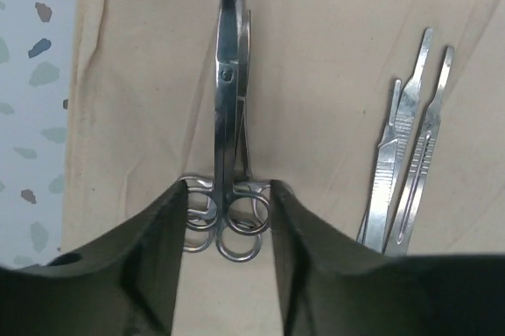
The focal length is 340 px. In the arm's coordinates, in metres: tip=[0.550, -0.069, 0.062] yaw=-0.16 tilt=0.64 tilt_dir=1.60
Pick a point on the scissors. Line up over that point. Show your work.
Scissors: pixel (230, 91)
Where the gripper would land: (242, 160)
Gap right in the picture ~ -0.005 m
Gap up in the picture ~ 0.038 m
Picture right, in the arm's axes = (cos(yaw), sin(yaw)) = (cos(-0.16), sin(-0.16)) = (0.987, -0.159)
Picture up, in the arm's axes = (-sin(yaw), cos(yaw)) = (0.159, 0.987)
Move = gap right * picture right + gap up * picture up = -0.005 * (0.987, -0.159) + 0.038 * (0.159, 0.987) = (0.001, 0.038) m
Goal = tip + move = (0.550, -0.069) + (0.001, 0.038) = (0.551, -0.031) m
Length of the move = sqrt(0.001**2 + 0.038**2) = 0.038 m
Lined up before the move (within 0.02 m)? 0.038 >= 0.02, so no
